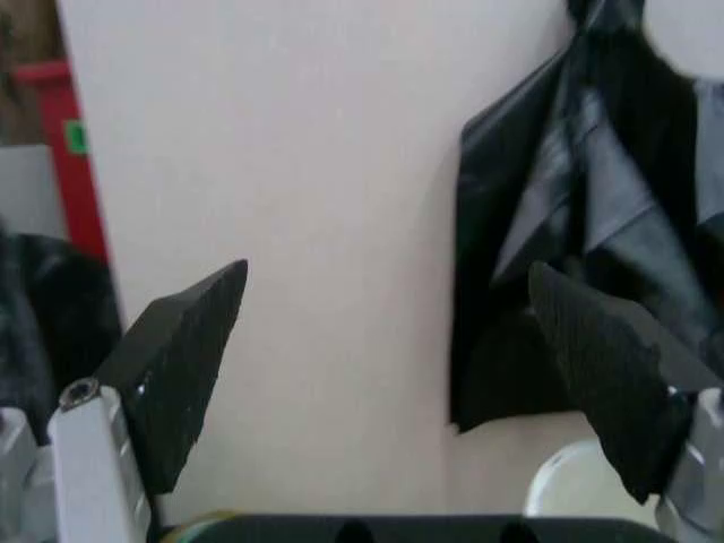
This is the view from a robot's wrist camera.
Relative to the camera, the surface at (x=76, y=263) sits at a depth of 60 centimetres.
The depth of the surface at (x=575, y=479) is 37 centimetres.
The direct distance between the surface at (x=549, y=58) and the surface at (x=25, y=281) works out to 73 centimetres.
